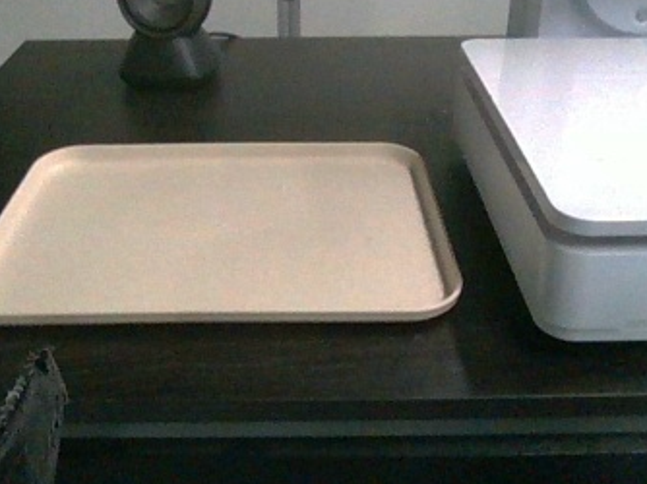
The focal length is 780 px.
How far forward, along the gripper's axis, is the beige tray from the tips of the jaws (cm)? 37.5
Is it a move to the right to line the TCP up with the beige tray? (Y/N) N.
